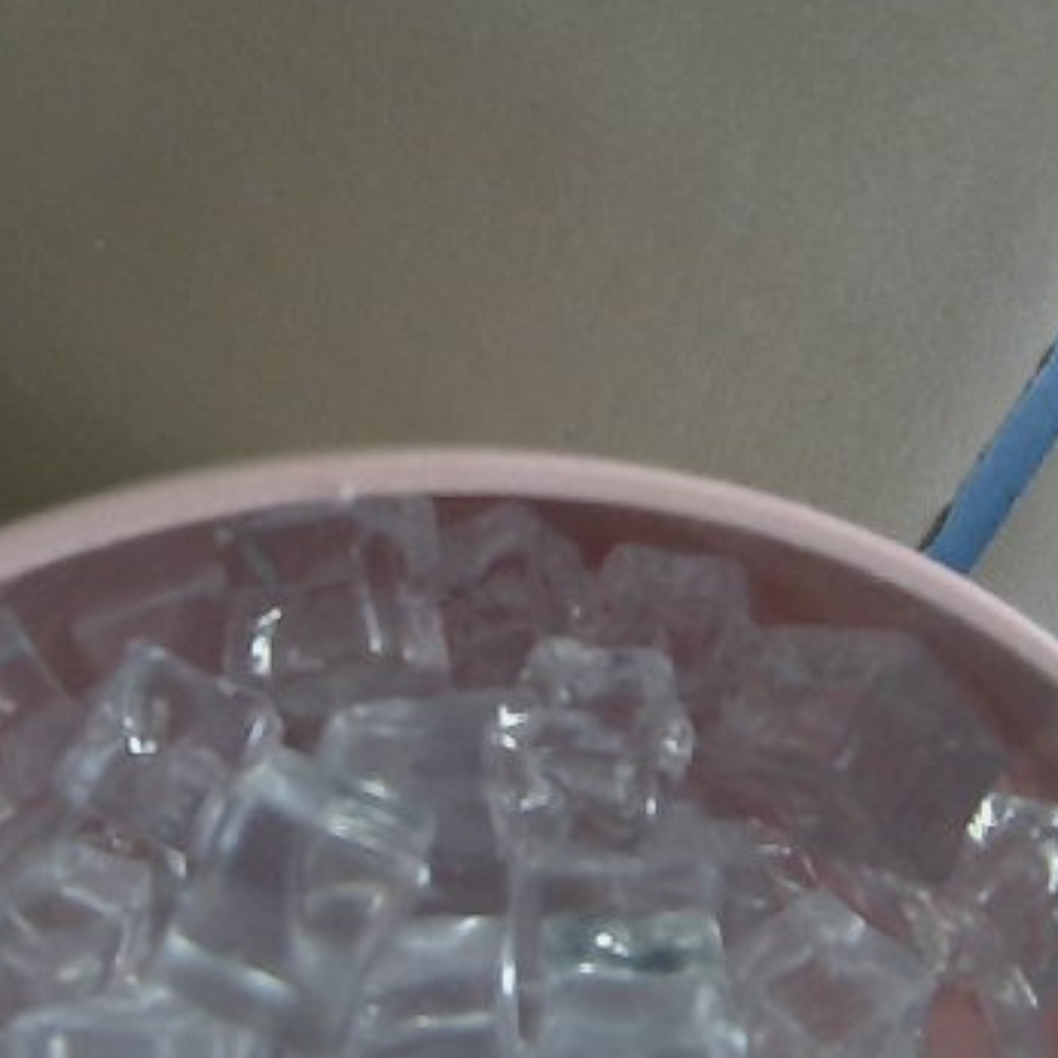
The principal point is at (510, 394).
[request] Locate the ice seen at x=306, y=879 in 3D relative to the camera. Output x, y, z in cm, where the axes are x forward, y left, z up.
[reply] [16.2, 2.3, -5.6]
